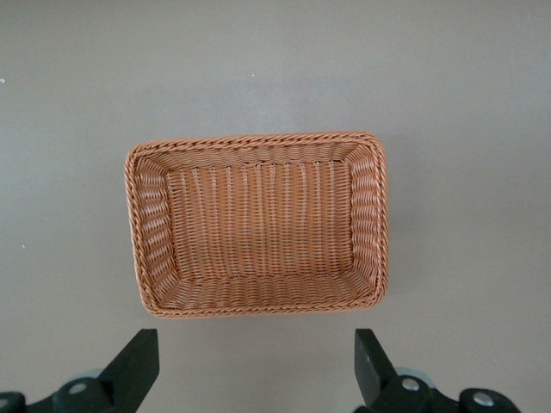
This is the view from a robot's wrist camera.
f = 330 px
The distance from the camera to pixel x=467, y=186 is 50.2 cm.
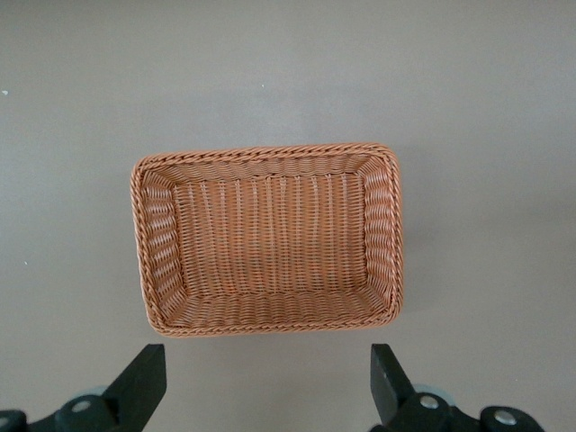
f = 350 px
The distance from the camera to pixel x=415, y=393 is 11.2 cm.
